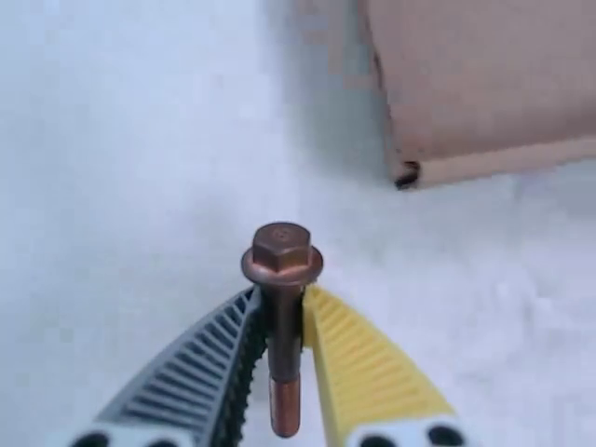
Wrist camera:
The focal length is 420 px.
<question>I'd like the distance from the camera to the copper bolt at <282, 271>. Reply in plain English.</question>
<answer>Maybe 11.0 centimeters.</answer>
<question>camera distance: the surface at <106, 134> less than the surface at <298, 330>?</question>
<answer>no</answer>
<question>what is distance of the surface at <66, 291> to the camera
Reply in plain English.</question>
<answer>Approximately 16.6 centimeters.</answer>
